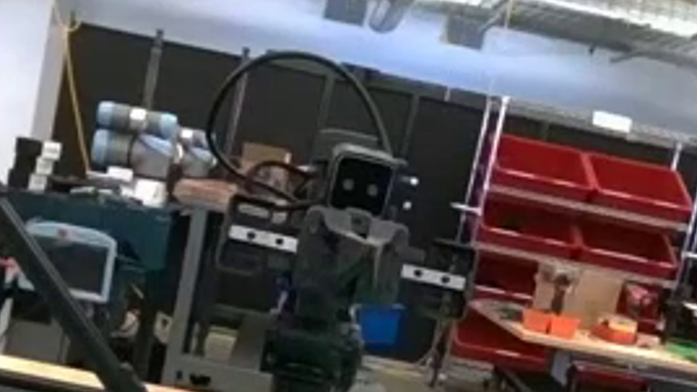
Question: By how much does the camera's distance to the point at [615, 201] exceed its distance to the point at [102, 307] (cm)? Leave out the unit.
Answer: 138

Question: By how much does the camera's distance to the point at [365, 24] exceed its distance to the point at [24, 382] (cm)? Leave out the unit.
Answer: 393

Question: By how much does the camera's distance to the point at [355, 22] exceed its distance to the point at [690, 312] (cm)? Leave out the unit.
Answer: 128

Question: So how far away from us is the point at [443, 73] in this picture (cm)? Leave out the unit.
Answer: 474

